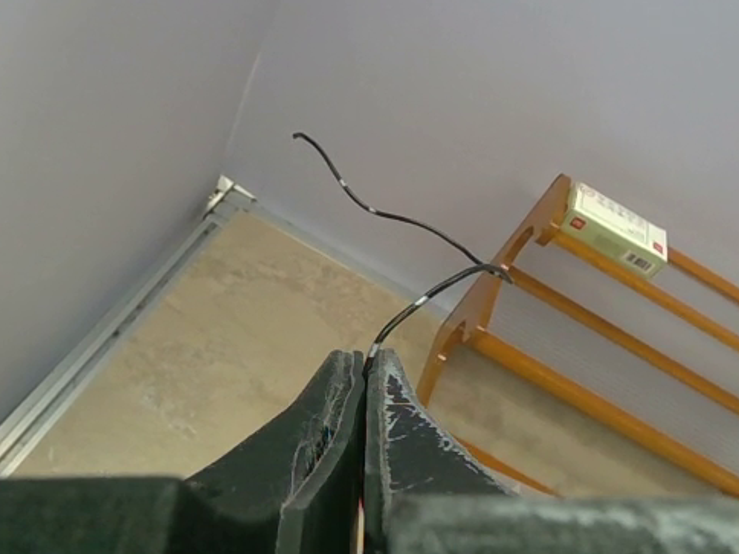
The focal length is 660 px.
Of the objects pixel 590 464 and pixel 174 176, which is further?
pixel 590 464

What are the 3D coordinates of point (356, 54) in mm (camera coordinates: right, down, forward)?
(-14, -260, 757)

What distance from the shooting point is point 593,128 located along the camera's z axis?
716 millimetres

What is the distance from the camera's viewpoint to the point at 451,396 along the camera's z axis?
0.847 m

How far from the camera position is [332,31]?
29.56 inches

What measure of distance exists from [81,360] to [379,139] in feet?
1.390

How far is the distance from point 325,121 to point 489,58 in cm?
22.8

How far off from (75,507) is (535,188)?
792 millimetres

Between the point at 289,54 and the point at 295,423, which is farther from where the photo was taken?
the point at 289,54

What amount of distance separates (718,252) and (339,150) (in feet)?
1.580

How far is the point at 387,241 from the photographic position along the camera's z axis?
0.919m

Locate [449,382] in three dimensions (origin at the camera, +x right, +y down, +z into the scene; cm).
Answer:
(10.6, 13.7, 86.0)

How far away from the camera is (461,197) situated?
0.830m

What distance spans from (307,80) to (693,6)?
435 mm

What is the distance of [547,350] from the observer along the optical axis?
2.927ft

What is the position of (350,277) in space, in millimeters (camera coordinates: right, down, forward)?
(-25, -1, 919)

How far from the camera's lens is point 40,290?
1.949 ft

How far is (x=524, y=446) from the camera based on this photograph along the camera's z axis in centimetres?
84.1

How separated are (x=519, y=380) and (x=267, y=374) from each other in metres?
0.357

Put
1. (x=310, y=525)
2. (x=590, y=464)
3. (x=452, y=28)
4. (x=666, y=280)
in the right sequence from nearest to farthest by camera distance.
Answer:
(x=310, y=525) → (x=452, y=28) → (x=666, y=280) → (x=590, y=464)

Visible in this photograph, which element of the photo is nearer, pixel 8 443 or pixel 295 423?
pixel 295 423

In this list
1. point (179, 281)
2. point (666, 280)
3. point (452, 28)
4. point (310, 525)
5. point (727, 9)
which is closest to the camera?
point (310, 525)

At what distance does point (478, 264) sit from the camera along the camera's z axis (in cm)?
87.4
